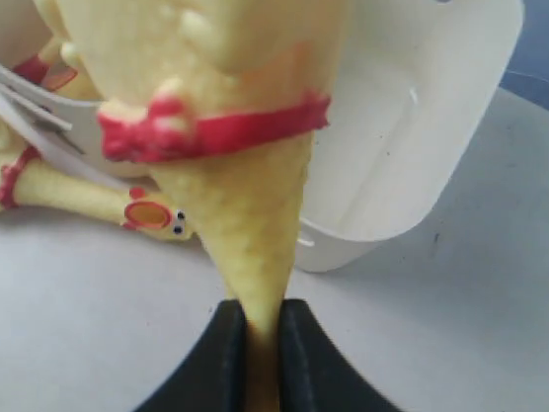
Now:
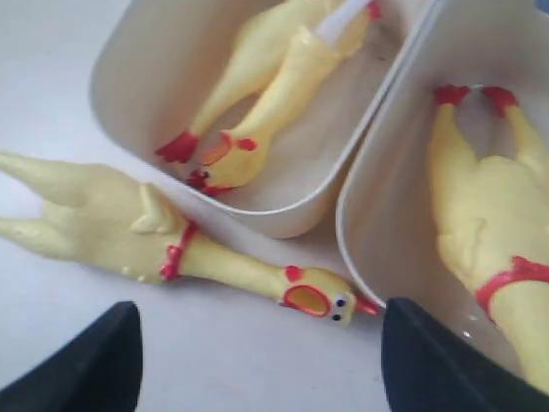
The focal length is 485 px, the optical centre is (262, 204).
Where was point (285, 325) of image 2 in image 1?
[130, 255]
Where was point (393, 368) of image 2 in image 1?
on the gripper
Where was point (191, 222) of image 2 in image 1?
[30, 146]
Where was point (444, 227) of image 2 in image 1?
hidden
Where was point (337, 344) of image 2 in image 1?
[180, 270]
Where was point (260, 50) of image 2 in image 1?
out of view
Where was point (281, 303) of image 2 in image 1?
[124, 224]
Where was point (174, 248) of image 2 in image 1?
[9, 168]
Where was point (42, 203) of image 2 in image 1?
out of view
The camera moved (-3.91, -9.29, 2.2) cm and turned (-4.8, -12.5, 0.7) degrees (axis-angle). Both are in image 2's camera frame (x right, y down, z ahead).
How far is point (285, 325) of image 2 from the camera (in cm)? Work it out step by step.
Same point in image 1: (130, 255)
Lens distortion: small
With the camera's turn undone = (130, 255) rotated by (4.8, 12.5, -0.7) degrees = (240, 214)
Parallax in y = 214 - 325 = -111 px
Pixels from centre = 214 - 204 = 10 px
Depth = (focal length × move down - pixels from centre × move ahead) / parallax = (485 × (-9.29) - 10 × 2.2) / (-111) = (-4505.65 - 22) / (-111) = -4527.65 / (-111) = 40.8 cm
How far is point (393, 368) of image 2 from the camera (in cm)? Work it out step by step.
Same point in image 1: it moves with the camera, so can't triangulate
Depth by eye ≈ 11.0 cm
